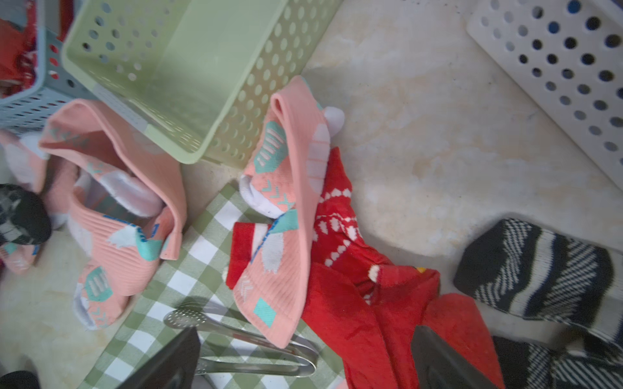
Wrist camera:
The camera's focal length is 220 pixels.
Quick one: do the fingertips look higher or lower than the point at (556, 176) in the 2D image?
Lower
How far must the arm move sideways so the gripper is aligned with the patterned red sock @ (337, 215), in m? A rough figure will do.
Right 0.03 m
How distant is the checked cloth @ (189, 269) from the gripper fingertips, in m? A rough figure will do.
0.21 m
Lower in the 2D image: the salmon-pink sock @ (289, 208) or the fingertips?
The fingertips
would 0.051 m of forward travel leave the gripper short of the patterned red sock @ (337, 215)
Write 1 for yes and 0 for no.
1
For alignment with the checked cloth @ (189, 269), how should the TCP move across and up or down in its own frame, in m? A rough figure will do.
Left 0.14 m and down 0.08 m
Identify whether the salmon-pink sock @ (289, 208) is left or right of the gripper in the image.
Left
